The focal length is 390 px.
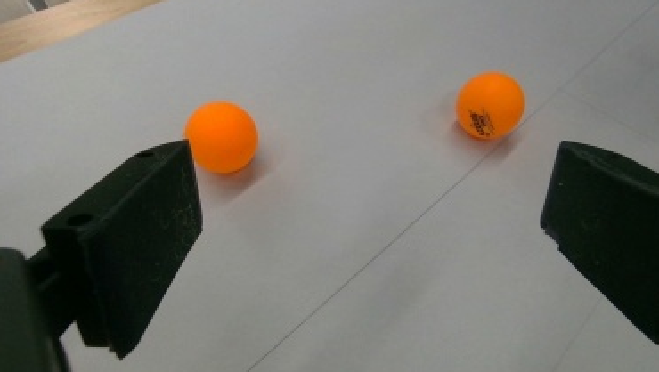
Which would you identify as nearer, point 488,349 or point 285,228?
point 488,349

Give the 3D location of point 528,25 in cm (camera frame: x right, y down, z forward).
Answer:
(17.2, -13.9, 32.7)

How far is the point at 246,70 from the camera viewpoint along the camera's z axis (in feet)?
0.948

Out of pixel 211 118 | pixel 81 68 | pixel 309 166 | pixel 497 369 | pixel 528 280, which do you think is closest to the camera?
pixel 497 369

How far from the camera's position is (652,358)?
16.5 cm

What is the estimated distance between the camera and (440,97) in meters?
0.271

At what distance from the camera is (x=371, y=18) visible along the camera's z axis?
1.081 ft

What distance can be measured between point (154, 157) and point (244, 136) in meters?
0.128

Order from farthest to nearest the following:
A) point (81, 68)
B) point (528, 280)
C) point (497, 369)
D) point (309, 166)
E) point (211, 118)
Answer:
point (81, 68) > point (309, 166) > point (211, 118) > point (528, 280) > point (497, 369)

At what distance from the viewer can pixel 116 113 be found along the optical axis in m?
0.264

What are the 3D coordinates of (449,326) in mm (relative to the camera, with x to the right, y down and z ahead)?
(56, 65, 175)

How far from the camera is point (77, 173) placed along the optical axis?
233 mm

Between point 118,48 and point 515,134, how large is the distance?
11.88 inches

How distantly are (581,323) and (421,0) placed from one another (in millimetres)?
293

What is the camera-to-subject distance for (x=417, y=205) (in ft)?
0.709

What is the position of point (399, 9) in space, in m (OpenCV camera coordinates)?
(0.062, -0.155, 0.339)

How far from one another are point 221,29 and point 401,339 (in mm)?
276

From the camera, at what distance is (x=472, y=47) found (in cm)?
30.6

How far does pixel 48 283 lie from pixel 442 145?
0.220 metres

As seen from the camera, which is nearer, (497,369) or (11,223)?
(497,369)

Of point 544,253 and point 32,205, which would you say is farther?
point 32,205

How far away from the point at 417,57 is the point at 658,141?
173 mm

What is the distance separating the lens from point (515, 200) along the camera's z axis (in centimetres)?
21.8
